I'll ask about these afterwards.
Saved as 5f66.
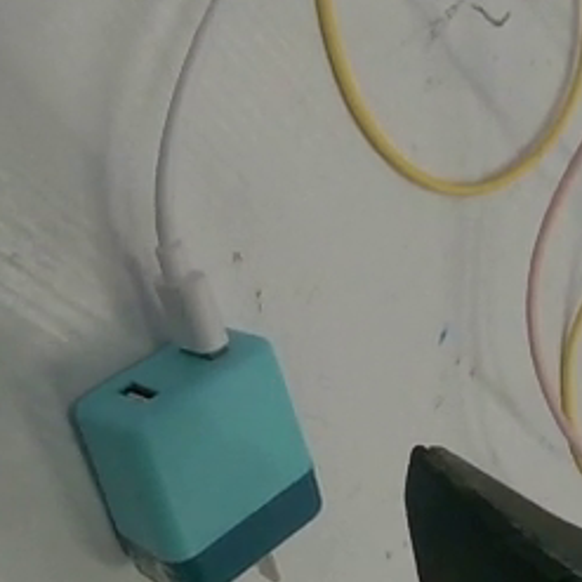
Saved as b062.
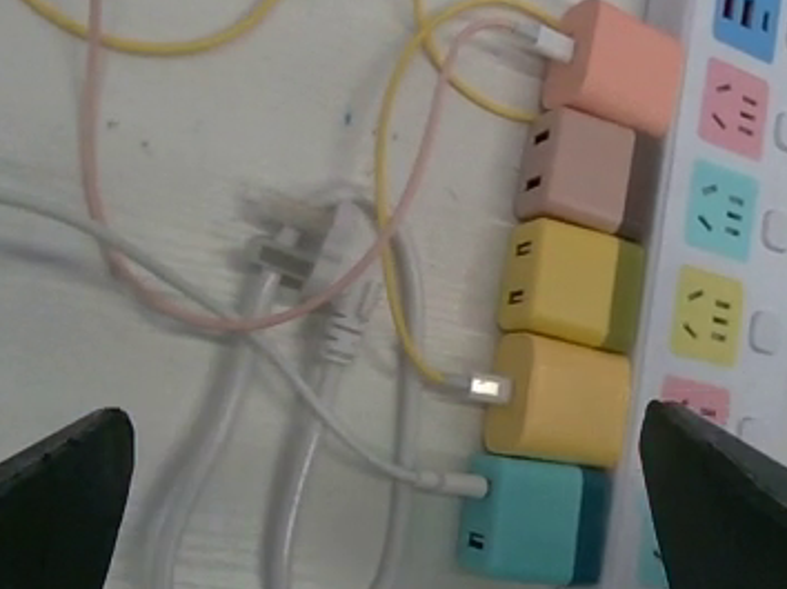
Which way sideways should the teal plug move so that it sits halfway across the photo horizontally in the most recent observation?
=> Left.
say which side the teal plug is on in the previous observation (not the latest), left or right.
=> Left.
